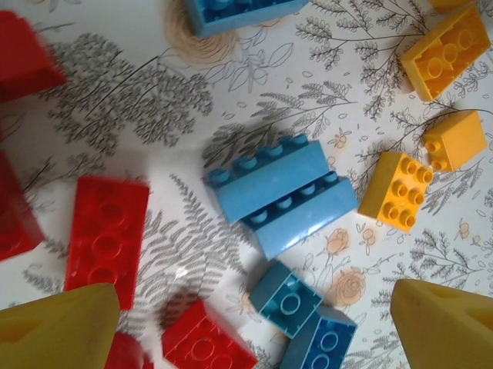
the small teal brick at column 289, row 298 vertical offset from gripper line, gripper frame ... Down: 7.2 cm.
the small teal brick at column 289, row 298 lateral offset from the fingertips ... Right: 2.3 cm.
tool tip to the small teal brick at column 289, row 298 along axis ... 6.7 cm.
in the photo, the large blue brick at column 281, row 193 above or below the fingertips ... Above.
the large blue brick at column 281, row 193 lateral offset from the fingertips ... Right: 1.5 cm.
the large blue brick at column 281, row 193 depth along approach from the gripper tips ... 7.1 cm.
